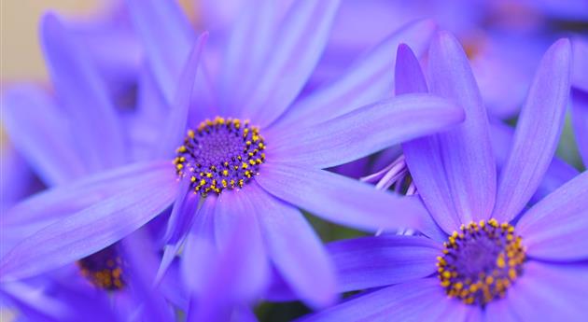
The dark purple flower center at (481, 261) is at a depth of 14.2 centimeters.
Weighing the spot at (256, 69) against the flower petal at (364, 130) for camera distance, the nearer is the flower petal at (364, 130).
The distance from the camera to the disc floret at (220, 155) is 15.5 centimeters.
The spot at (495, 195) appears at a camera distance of 14.2 centimeters.
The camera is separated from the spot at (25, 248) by 13.7 centimeters.
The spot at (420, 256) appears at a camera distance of 13.9 centimeters.
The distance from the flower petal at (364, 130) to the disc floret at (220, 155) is 2.4 centimeters.
